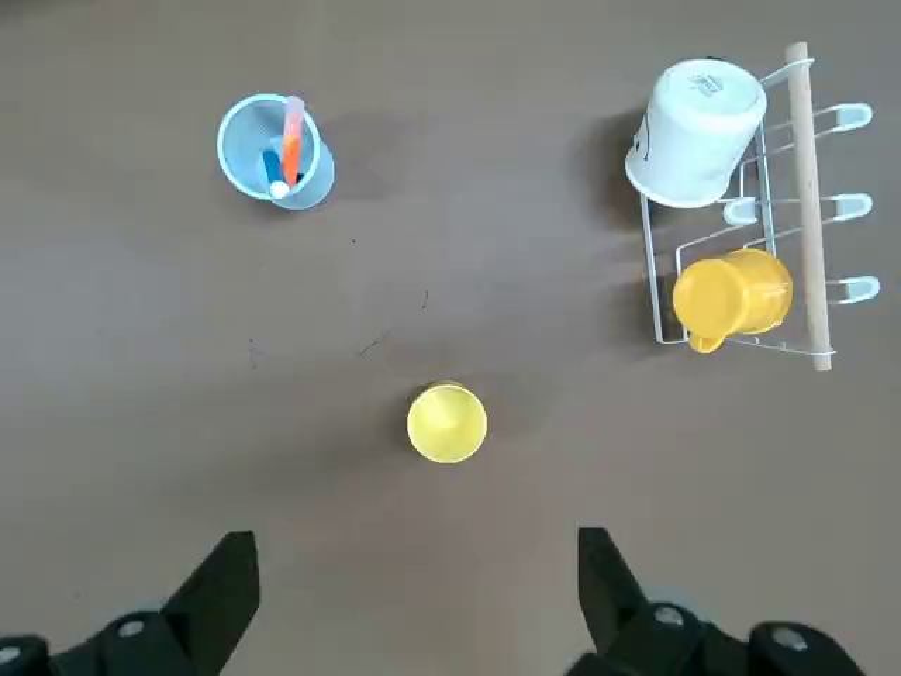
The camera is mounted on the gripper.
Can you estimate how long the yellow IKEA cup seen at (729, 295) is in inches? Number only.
3.8
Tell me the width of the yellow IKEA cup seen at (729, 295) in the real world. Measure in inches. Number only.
2.6
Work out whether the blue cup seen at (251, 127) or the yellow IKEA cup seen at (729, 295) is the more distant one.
blue cup
